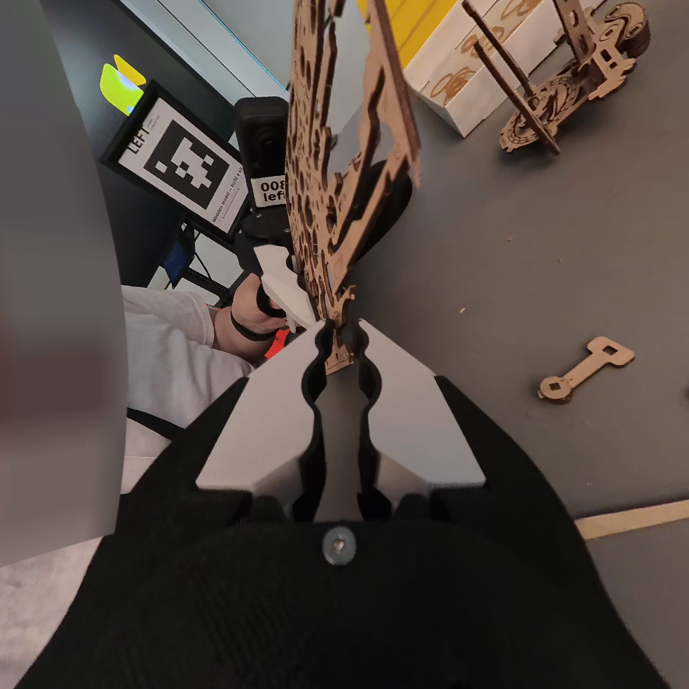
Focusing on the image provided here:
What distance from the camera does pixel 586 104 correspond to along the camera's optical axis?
0.180 metres

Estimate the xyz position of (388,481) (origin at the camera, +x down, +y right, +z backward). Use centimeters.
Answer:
(3.3, 1.1, -7.0)

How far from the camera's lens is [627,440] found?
0.352 ft

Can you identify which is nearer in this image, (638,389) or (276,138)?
(638,389)

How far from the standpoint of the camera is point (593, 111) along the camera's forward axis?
175 millimetres

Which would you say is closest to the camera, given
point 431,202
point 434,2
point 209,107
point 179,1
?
point 431,202

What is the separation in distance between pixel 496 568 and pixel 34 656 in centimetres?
28.3

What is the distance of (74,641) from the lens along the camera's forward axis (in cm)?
4.3

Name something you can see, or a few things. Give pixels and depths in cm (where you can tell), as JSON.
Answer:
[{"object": "sheet", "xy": [306, 158]}, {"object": "partly built wooden model", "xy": [559, 93], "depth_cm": 17.7}, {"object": "grey table", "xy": [522, 261], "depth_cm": 17.0}, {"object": "loose flat wooden link", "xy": [585, 369], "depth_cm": 12.2}]

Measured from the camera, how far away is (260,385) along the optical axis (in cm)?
9.1

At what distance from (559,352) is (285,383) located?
0.420ft

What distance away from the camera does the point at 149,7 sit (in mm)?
1847

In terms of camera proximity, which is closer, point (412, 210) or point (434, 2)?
point (412, 210)

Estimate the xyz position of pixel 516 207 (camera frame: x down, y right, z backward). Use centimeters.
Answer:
(-8.9, 11.2, -18.9)

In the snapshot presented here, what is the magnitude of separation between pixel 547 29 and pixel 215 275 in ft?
7.464

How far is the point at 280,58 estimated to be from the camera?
2137 mm

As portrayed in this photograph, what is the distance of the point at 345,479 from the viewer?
0.202 meters

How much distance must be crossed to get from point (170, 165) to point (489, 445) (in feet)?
3.025
